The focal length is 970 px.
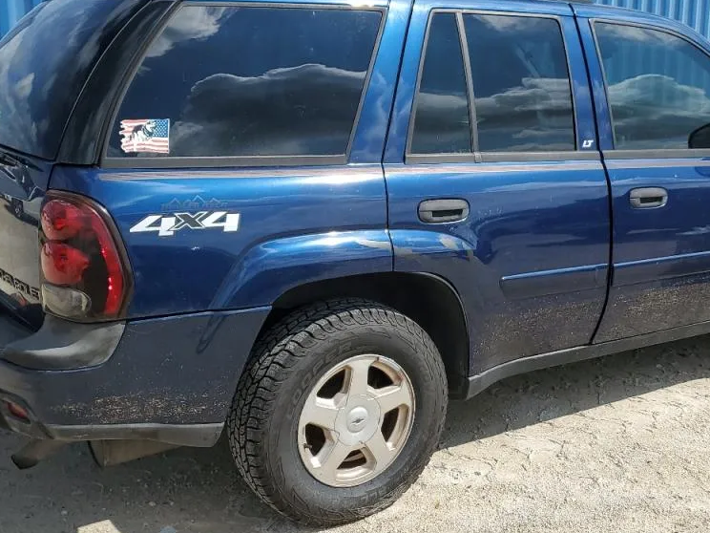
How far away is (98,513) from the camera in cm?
359

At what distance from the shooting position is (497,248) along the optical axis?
3524 mm

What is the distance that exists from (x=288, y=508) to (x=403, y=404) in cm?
53

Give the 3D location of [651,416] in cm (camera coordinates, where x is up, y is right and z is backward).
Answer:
(-69, 136, -436)

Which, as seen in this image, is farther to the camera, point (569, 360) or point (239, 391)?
point (569, 360)

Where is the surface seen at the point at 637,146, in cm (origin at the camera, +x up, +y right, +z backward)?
(50, 118, -394)

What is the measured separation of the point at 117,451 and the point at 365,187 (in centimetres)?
119

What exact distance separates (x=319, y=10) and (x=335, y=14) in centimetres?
6

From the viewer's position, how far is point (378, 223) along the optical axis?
3.26 m

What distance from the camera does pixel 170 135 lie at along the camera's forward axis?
118 inches

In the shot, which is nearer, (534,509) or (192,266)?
(192,266)

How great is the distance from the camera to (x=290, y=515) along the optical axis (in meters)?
3.36

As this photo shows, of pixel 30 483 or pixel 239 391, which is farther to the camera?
pixel 30 483

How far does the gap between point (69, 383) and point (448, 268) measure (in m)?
1.32

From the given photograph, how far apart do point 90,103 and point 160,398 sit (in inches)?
36.4

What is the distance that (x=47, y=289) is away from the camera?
2950 millimetres

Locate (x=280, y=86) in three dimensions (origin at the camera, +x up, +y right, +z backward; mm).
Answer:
(587, -242, -3169)

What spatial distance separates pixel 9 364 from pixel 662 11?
40.7 ft

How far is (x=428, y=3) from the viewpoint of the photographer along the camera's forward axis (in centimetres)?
347

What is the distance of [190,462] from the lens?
395 centimetres

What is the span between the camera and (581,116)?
3807mm
